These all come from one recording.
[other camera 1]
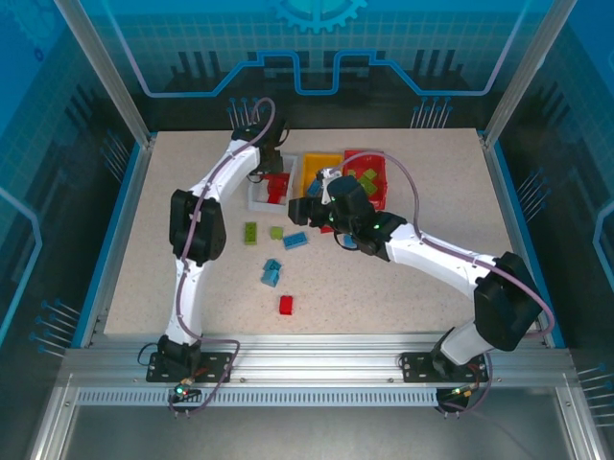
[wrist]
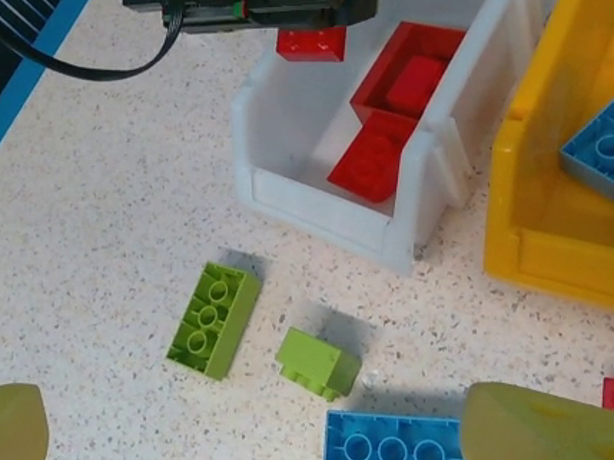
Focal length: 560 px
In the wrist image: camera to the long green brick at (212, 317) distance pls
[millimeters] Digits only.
338
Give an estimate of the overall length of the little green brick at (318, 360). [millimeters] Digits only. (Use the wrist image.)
41
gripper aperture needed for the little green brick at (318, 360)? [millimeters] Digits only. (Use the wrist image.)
27
